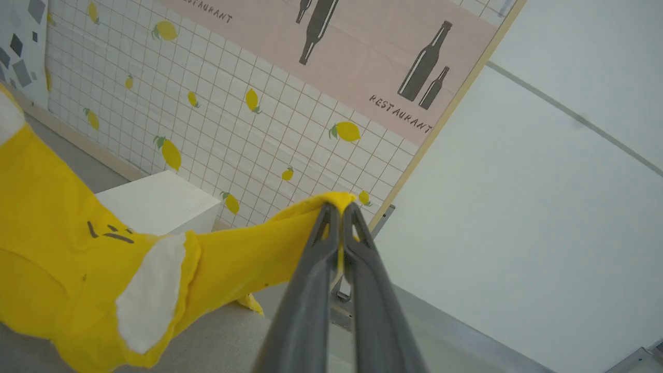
Estimate the distance between the camera and the spot at (421, 102). Round it. Answer in a sentence.

The depth at the spot at (421, 102) is 63 centimetres.

When you look at this picture and think about how far things are from the camera, which would you say is nearer, the spot at (525, 271) or the spot at (137, 61)? Answer in a sentence.

Of the spot at (137, 61) and the spot at (525, 271), the one nearer the lens is the spot at (137, 61).

Looking at this photo, what's the depth of the spot at (556, 139)? Round it. Answer in a sentence.

Seen from the camera, the spot at (556, 139) lies at a depth of 74 centimetres.

As seen in the photo, which lies farther from the camera: the spot at (250, 24) or the spot at (507, 132)? Answer in a sentence.

Between the spot at (250, 24) and the spot at (507, 132), the greater distance from the camera belongs to the spot at (507, 132).

distance camera the spot at (568, 302)
Round it. Answer in a sentence.

The spot at (568, 302) appears at a camera distance of 90 centimetres.

What's the 3D distance the spot at (250, 24) to the spot at (421, 102)? Round it. Answer in a sentence.

The straight-line distance between the spot at (250, 24) and the spot at (421, 102) is 48 centimetres.

Measure how far the spot at (137, 61) and the spot at (525, 271) are from each other. Round it. Answer in a sentence.

The 3D distance between the spot at (137, 61) and the spot at (525, 271) comes to 147 centimetres.

